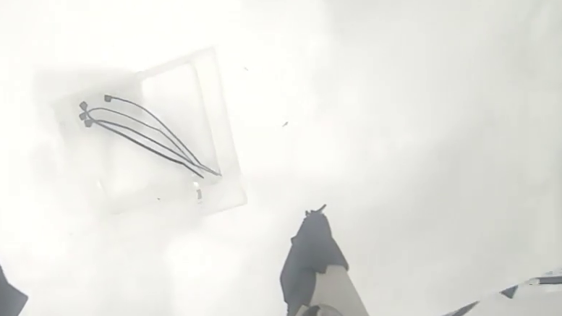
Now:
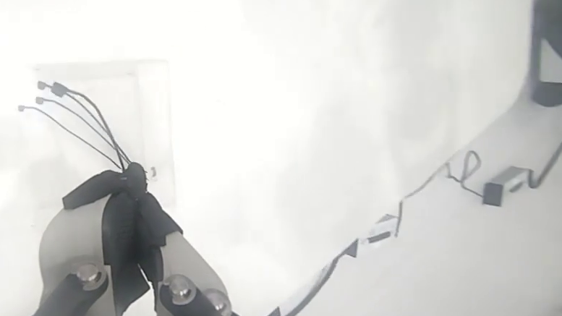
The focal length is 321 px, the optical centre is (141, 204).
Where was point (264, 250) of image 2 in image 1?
hidden
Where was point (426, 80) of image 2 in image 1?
out of view
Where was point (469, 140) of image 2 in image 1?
out of view
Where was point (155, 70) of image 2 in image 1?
[218, 77]
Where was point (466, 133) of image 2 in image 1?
out of view
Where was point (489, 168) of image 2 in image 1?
out of view
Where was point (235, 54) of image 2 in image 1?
[328, 58]
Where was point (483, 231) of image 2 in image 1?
out of view
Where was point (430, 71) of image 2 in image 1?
out of view
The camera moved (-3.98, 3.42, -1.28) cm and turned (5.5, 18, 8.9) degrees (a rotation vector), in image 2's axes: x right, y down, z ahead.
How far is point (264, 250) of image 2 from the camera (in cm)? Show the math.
Same point in image 1: hidden, so can't triangulate
Estimated depth ≈ 32.2 cm
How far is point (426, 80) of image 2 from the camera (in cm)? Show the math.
Same point in image 1: out of view, so can't triangulate
Estimated depth ≈ 35.5 cm
